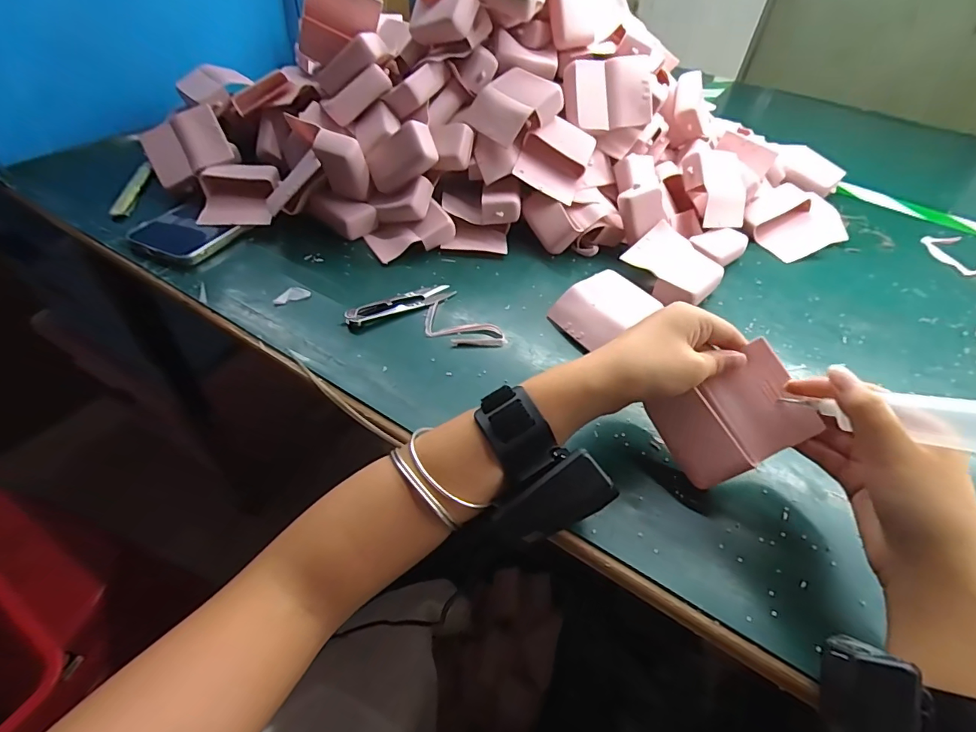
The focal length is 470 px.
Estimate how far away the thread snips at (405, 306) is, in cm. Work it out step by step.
Endpoints: (345, 322), (452, 291)
Real size ~ 10.1 cm
Size in the image = sqrt((452 - 345)**2 + (322 - 291)**2) = 111 px
Distance from the camera = focal length * real size / size in the image = 470 * 10.1 / 111 = 42.8 cm
